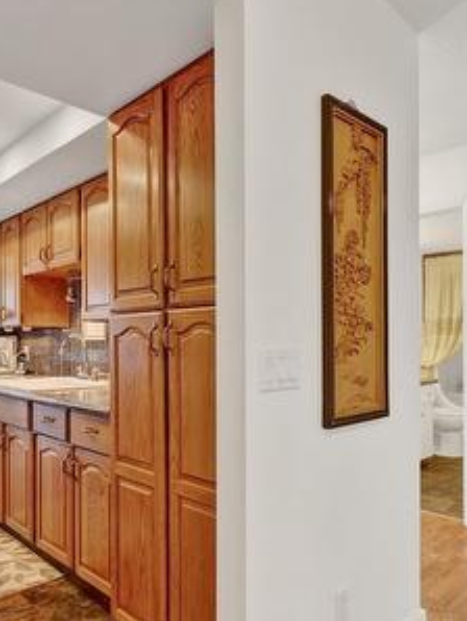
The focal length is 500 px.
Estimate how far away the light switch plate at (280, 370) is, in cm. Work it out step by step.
Endpoints: (257, 370), (303, 370)
Real span: about 13.0 cm
Span in the image = 303 - 257 = 46 px
Depth = focal length * real span / span in the image = 500 * 13.0 / 46 = 141.3 cm
